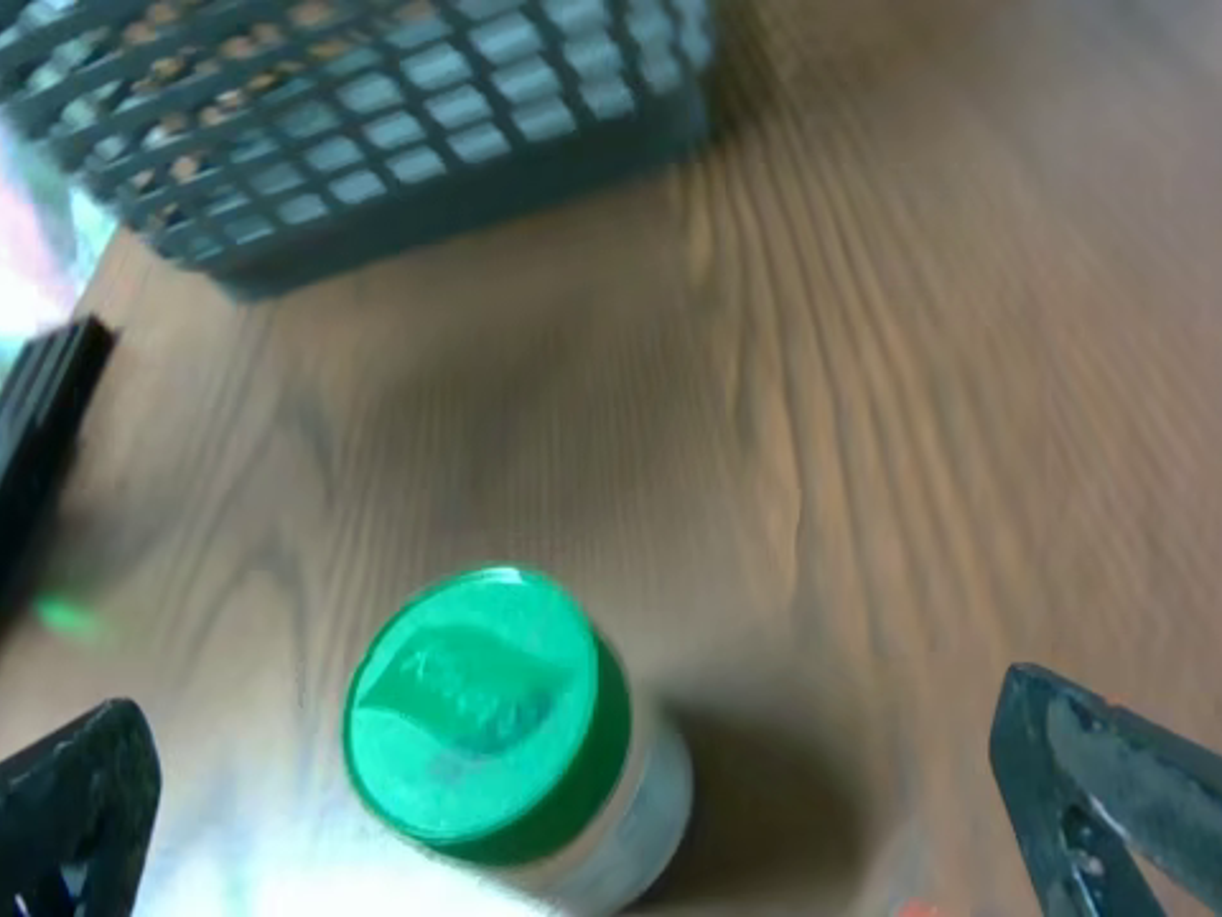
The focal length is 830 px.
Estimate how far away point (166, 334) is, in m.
0.538
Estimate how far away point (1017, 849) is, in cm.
8.6
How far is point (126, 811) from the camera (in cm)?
8.5
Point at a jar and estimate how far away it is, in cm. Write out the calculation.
Pixel: (520, 765)
Opposite edges: (425, 849), (616, 658)
Span in pixels = sqrt((616 - 425)**2 + (849 - 658)**2) = 270 px
Real span ~ 5.7 cm
Distance from the camera = focal length * real span / span in pixels = 830 * 5.7 / 270 = 17.5 cm
